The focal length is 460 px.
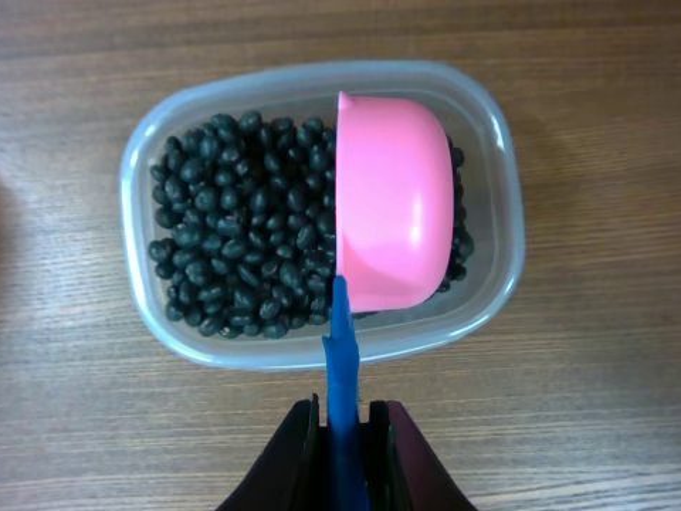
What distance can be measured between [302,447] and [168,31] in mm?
263

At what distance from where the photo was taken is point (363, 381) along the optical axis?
0.256 metres

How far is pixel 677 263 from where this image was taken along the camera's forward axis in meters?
0.256

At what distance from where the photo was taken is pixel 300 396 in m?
0.256

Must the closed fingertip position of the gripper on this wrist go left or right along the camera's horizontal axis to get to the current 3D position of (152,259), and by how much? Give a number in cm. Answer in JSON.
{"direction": "left", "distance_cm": 7.8}

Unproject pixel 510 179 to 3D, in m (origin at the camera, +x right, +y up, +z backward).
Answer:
(0.068, 0.030, -0.183)

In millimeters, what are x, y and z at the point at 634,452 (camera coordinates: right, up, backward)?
(166, -111, -254)

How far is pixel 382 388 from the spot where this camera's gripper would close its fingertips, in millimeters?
167

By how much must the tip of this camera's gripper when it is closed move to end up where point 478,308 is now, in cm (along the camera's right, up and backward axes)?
(5.4, 1.3, -9.0)

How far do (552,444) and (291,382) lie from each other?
0.151 meters

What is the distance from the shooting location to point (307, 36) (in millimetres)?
261

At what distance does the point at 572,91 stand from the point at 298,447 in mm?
264

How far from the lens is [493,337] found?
0.839 feet

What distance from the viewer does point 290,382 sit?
256 millimetres

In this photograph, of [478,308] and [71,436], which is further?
[71,436]

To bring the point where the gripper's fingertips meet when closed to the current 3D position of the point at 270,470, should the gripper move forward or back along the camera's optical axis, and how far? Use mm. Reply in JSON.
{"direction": "back", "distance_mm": 30}

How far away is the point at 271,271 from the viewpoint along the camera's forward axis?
0.199 m

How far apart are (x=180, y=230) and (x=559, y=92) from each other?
0.719 ft

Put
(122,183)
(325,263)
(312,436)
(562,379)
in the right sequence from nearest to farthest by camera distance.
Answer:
(312,436), (122,183), (325,263), (562,379)

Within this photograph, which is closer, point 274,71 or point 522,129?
point 274,71

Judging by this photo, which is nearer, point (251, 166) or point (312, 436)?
point (312, 436)

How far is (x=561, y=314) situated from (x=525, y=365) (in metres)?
0.035

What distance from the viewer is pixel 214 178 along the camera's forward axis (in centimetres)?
19.5

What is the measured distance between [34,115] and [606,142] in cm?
32.5

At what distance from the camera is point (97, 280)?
0.259m

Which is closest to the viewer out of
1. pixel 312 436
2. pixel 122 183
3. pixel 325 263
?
pixel 312 436

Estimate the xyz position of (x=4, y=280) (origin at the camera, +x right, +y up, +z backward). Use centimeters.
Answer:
(-18.8, -1.4, -25.9)
